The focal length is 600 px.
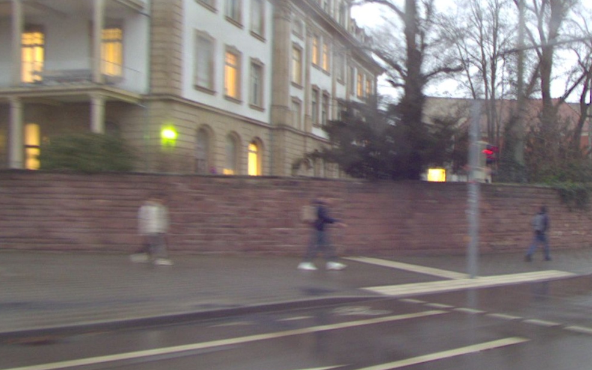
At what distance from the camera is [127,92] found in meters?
29.0

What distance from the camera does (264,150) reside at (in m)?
38.9

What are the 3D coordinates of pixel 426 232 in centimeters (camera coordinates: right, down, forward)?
(419, 148, 1873)

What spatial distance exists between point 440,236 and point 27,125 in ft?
81.3

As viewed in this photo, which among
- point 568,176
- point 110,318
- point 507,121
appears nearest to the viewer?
point 110,318

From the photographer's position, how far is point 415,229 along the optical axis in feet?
61.2

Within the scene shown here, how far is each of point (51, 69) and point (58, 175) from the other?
13560 millimetres

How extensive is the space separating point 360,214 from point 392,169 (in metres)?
1.72

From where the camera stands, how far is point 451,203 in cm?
1904

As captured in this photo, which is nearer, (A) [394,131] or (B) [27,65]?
(A) [394,131]

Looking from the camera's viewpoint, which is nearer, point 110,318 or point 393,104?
point 110,318

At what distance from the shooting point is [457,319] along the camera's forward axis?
18.9m

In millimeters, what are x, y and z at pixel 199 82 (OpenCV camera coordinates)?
(-4953, -5162, 32542)

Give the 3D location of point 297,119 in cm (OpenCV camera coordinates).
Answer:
(19, -447, 4302)

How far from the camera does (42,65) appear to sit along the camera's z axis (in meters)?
28.9

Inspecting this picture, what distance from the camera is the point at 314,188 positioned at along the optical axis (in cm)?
1773

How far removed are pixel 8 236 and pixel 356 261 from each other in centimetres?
954

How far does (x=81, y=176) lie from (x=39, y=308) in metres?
8.73

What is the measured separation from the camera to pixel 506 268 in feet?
50.6

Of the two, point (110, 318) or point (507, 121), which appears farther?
point (507, 121)

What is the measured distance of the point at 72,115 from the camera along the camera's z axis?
31.6 meters

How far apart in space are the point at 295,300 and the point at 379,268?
5463mm

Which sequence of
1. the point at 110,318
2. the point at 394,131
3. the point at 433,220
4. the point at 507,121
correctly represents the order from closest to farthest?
the point at 110,318
the point at 394,131
the point at 433,220
the point at 507,121
